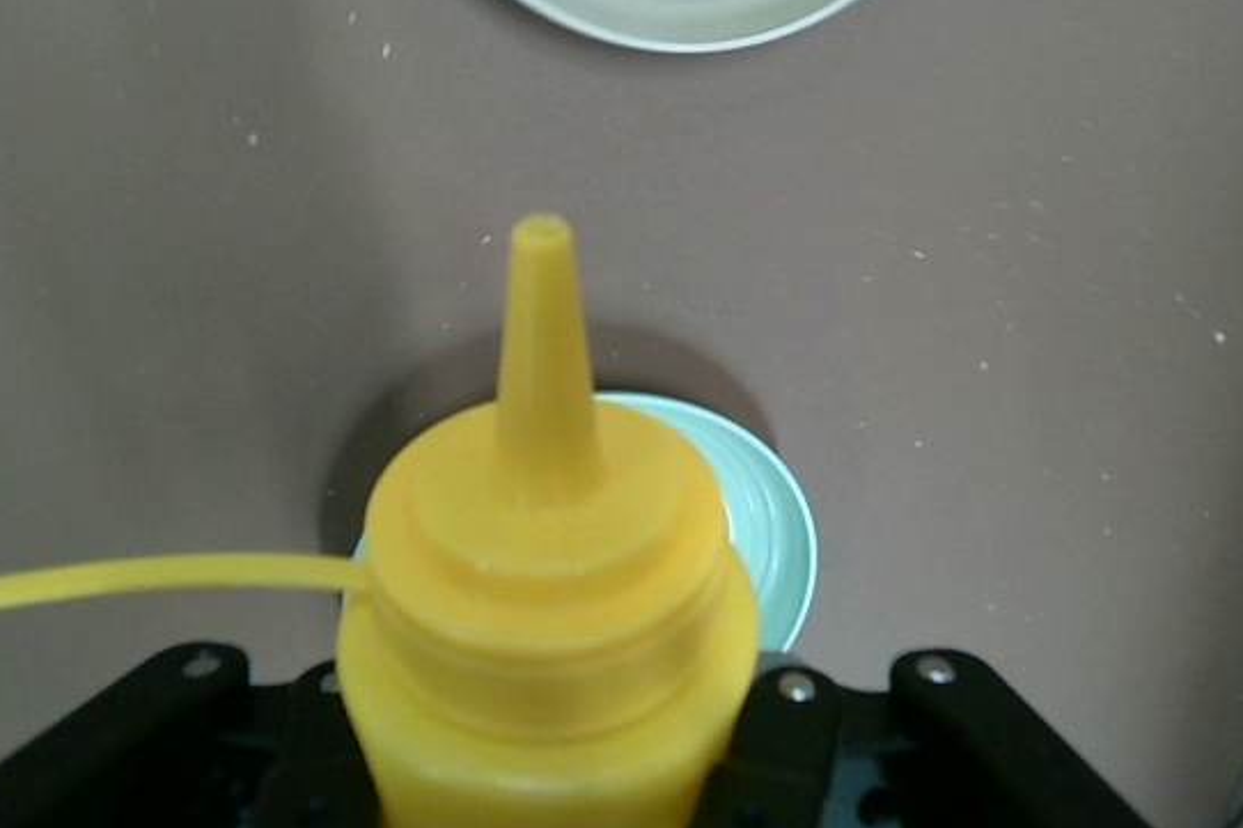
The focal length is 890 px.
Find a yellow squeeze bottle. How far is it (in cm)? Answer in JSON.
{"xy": [551, 636], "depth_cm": 9.4}
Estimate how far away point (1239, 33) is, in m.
0.36
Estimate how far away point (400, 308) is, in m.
0.33
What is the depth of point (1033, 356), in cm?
40.0
